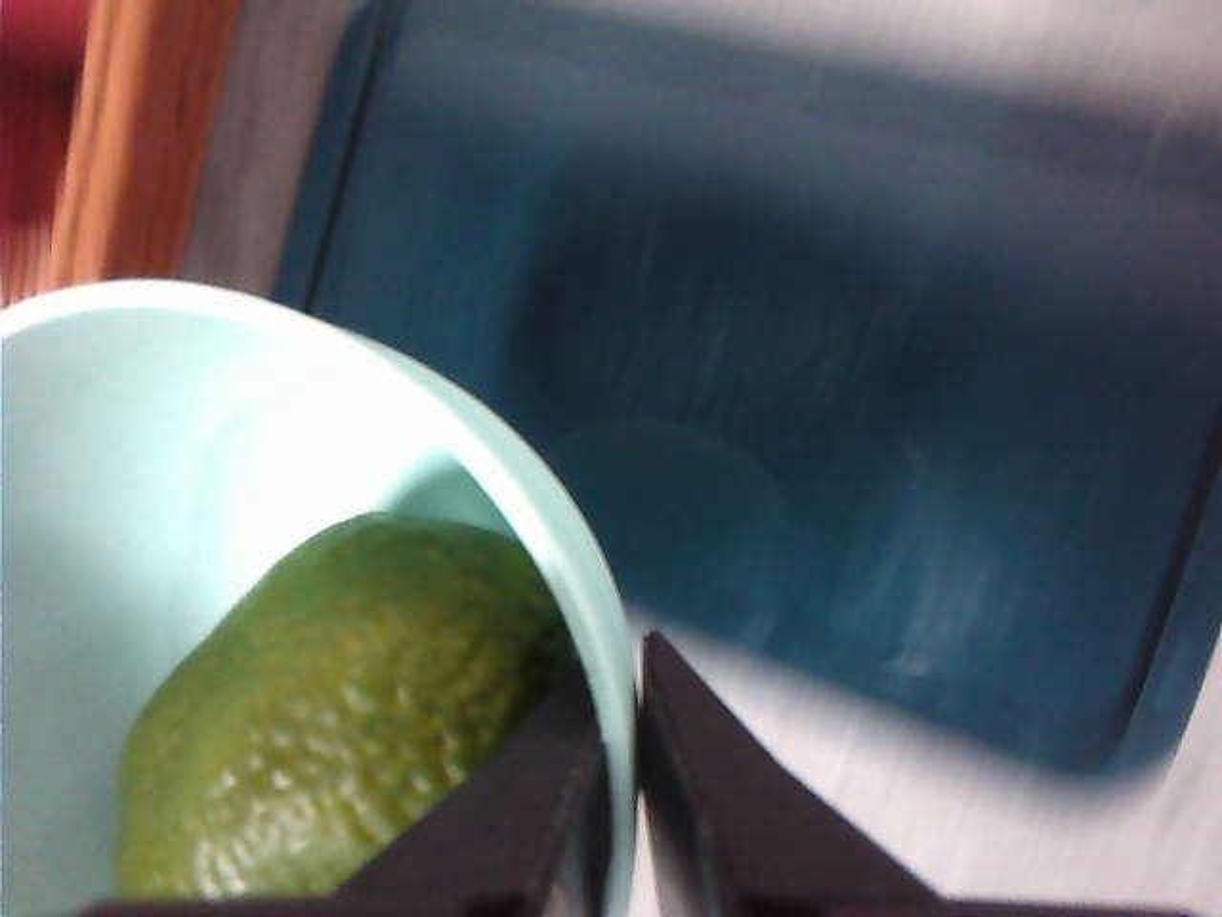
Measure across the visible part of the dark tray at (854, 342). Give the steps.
Physical size ≈ 15.2 cm
Opposite edges: (714, 633), (827, 63)
Size in the image = sqrt((827 - 714)^2 + (633 - 63)^2) = 581 px
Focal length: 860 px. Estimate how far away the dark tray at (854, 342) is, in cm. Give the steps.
Distance = focal length * physical size / size in the image = 860 * 15.2 / 581 = 22.5 cm
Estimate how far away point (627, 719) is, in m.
0.092
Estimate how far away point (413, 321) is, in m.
0.251
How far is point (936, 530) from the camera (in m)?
0.218
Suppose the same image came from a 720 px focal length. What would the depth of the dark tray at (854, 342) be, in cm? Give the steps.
Distance = focal length * physical size / size in the image = 720 * 15.2 / 581 = 18.8 cm
